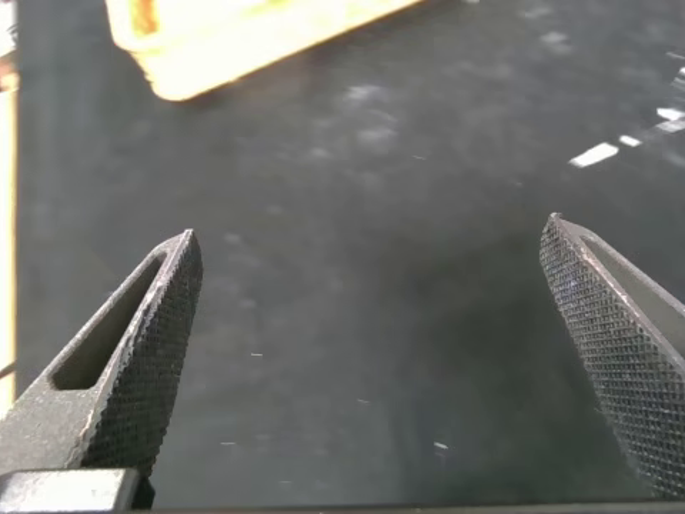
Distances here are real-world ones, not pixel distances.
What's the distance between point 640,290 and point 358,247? Somewhere around 258 mm.
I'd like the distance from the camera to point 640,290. 92 mm.
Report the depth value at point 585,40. It's 383 mm away.
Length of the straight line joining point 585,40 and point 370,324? I'd say 298 mm.
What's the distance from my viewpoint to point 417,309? Close to 319 mm.
